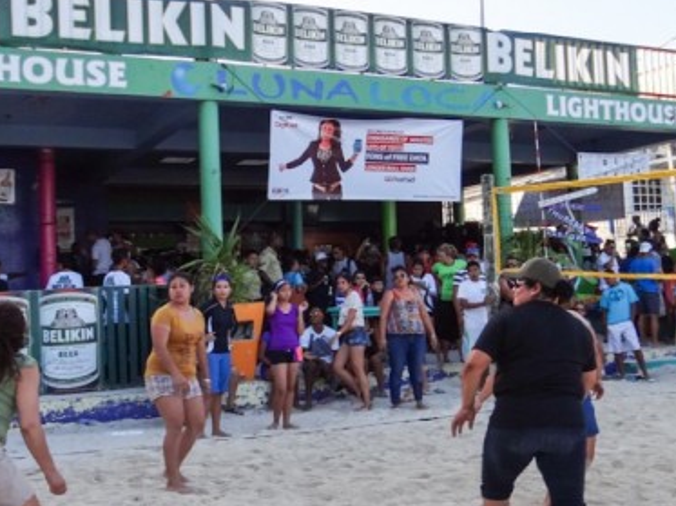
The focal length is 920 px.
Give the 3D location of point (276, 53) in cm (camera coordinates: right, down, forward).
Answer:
(-80, -261, 1206)

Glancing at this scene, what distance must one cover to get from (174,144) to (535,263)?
36.3 feet

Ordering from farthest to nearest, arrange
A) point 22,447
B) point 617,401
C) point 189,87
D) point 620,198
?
point 620,198, point 189,87, point 617,401, point 22,447

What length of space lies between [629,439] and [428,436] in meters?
1.73

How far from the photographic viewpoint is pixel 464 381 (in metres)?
4.18

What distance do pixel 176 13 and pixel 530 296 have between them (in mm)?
8551

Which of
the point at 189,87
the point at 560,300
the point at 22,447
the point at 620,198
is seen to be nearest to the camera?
the point at 560,300

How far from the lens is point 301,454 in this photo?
765cm

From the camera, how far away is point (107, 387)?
10147mm

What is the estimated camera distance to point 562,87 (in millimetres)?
13908

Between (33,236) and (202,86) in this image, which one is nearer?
(202,86)

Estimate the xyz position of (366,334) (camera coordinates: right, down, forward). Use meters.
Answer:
(0.32, 0.89, 10.16)

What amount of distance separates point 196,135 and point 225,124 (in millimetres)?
547

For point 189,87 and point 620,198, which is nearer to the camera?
point 189,87

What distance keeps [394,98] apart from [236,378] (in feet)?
15.4

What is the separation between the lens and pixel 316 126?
12.3 m

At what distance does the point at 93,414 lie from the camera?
31.9 ft

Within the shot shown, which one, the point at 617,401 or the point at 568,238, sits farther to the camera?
the point at 568,238

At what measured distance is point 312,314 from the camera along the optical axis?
10.2m

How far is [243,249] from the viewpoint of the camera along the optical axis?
15.2 m

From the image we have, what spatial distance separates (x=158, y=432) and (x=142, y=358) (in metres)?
1.63

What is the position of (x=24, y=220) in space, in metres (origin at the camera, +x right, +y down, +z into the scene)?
(-5.12, -0.54, 15.38)

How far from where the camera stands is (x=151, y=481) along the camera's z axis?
672 cm
